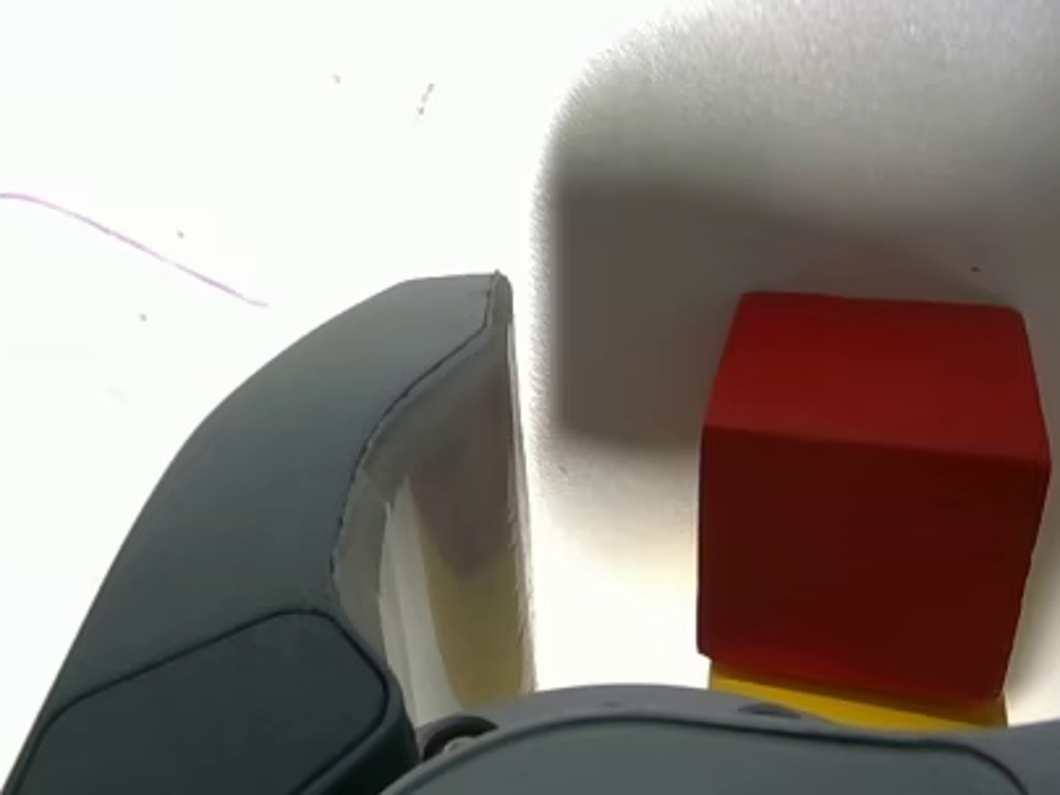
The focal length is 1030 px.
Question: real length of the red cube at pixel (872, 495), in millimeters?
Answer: 57 mm

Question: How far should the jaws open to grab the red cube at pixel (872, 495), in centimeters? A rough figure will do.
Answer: 4 cm

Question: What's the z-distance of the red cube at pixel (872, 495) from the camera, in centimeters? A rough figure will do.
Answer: 12 cm

